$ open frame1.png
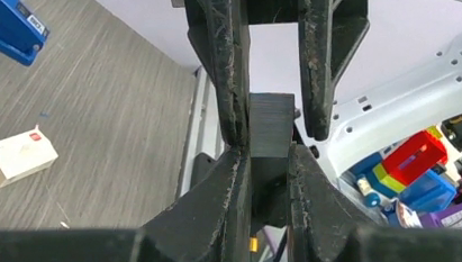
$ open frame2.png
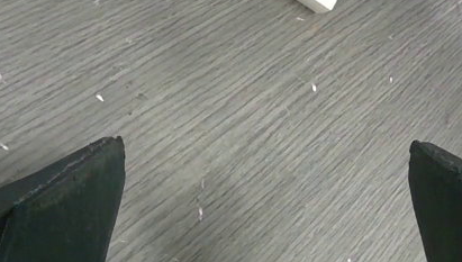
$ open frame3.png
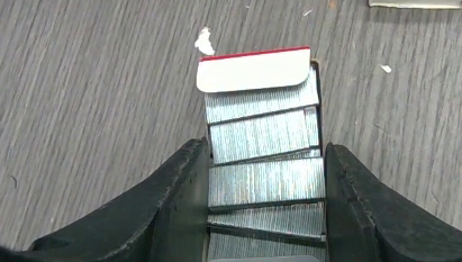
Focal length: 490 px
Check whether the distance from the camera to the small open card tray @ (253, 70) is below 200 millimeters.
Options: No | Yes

Yes

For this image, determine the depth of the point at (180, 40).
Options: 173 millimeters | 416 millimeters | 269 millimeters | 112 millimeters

173 millimeters

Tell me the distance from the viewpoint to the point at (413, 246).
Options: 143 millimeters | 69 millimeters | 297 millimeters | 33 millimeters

69 millimeters

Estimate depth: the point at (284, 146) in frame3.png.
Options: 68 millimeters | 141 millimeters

141 millimeters

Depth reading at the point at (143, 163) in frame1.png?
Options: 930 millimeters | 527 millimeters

527 millimeters

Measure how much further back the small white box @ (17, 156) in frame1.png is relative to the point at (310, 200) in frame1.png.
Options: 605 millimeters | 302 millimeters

302 millimeters

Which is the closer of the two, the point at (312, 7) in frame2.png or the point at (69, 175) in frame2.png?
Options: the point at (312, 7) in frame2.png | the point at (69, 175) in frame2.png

the point at (69, 175) in frame2.png

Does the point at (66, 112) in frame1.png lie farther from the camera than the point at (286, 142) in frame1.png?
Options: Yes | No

Yes

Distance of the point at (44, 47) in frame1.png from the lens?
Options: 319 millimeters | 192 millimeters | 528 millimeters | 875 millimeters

528 millimeters

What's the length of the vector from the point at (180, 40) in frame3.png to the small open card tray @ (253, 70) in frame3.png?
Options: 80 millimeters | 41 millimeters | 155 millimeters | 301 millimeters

41 millimeters

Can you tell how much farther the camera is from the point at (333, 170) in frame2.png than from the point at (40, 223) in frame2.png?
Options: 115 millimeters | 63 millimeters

115 millimeters

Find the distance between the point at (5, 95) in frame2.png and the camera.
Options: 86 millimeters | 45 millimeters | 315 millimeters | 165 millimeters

165 millimeters

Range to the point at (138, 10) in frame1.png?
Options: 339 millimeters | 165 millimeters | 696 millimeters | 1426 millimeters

696 millimeters

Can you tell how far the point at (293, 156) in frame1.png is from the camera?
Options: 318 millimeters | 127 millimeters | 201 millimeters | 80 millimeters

127 millimeters

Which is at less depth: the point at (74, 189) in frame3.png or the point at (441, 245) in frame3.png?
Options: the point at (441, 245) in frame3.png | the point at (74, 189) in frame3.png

the point at (441, 245) in frame3.png

